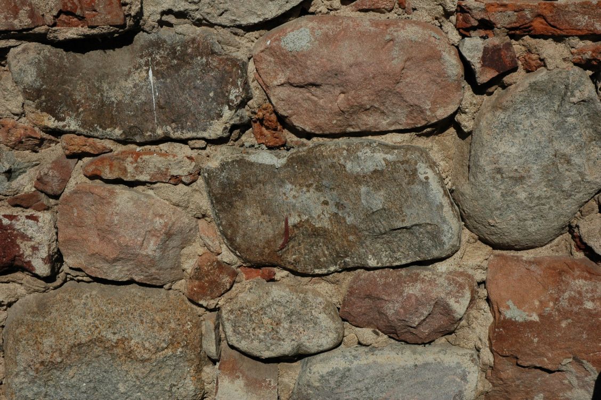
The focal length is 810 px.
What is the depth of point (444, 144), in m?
1.352
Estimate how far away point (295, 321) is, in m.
1.405
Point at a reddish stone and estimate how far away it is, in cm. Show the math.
Location: (408, 302)
Edge pixels: (342, 304), (471, 301)
Span in pixels = sqrt((471 - 342)^2 + (304 - 301)^2) = 129 px
Physical span ≈ 21.9 cm
Depth = focal length * physical span / span in pixels = 810 * 21.9 / 129 = 137.5 cm
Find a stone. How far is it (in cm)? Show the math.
Location: (333, 206)
Edge pixels: (212, 202), (456, 211)
Span in pixels = sqrt((456 - 212)^2 + (211 - 202)^2) = 244 px
Physical span ≈ 40.3 cm
Depth = focal length * physical span / span in pixels = 810 * 40.3 / 244 = 133.8 cm
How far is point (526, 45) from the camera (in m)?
1.261
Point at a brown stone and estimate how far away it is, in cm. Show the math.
Location: (359, 73)
Edge pixels: (257, 68), (462, 79)
Span in pixels = sqrt((462 - 257)^2 + (79 - 68)^2) = 205 px
Physical span ≈ 32.4 cm
Depth = focal length * physical span / span in pixels = 810 * 32.4 / 205 = 128.0 cm
